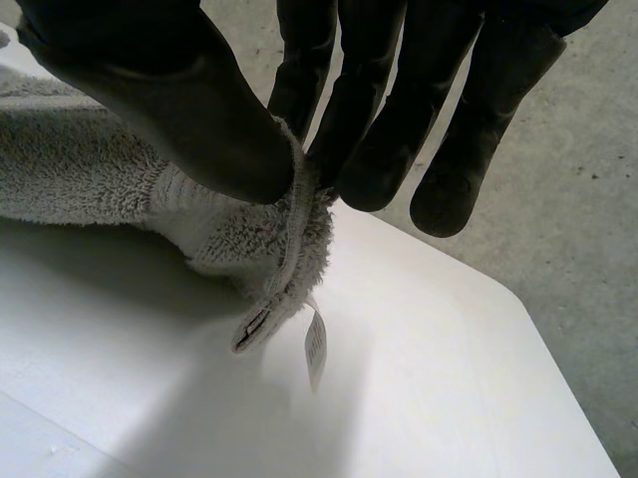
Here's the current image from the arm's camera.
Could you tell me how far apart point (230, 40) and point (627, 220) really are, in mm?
approximately 671 mm
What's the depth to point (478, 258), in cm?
approximately 64.7 cm
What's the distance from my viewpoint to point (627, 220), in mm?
approximately 579 mm
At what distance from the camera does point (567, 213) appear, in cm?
approximately 59.5 cm
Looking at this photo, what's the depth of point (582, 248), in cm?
approximately 60.5 cm
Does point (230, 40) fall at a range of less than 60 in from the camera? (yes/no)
yes
